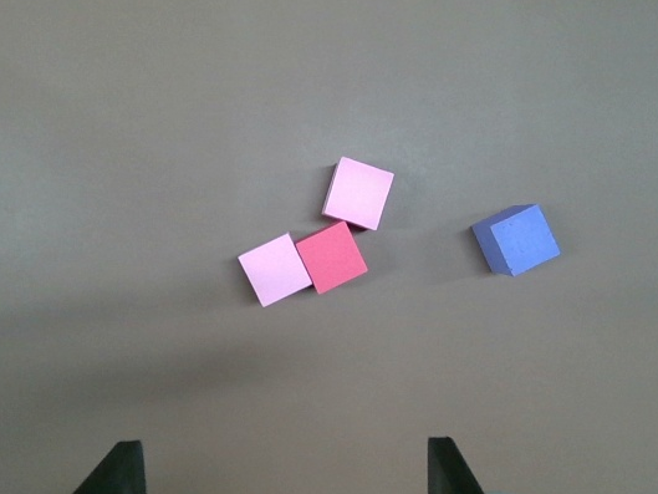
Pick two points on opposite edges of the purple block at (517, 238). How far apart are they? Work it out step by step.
Actual size ≈ 7.7 cm
Edge pixels: (484, 255), (549, 224)
Apparent size = √((549 - 484)² + (255 - 224)²) = 72 px
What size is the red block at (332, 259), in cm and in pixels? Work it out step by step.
Actual size ≈ 6.2 cm
Edge pixels: (319, 230), (343, 283)
Apparent size = √((343 - 319)² + (283 - 230)²) = 58 px
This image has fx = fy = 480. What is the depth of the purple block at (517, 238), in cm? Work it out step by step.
Distance from the camera = focal length · actual size / apparent size = 480 · 7.7 / 72 = 51.3 cm
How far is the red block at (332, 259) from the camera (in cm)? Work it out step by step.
Distance from the camera = focal length · actual size / apparent size = 480 · 6.2 / 58 = 51.3 cm
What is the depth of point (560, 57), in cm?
55.9
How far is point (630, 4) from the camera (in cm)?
55.6
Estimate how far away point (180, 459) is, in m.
0.590
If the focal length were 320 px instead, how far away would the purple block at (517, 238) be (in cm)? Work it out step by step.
Distance from the camera = focal length · actual size / apparent size = 320 · 7.7 / 72 = 34.2 cm
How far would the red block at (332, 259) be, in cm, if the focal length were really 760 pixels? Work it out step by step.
Distance from the camera = focal length · actual size / apparent size = 760 · 6.2 / 58 = 81.2 cm
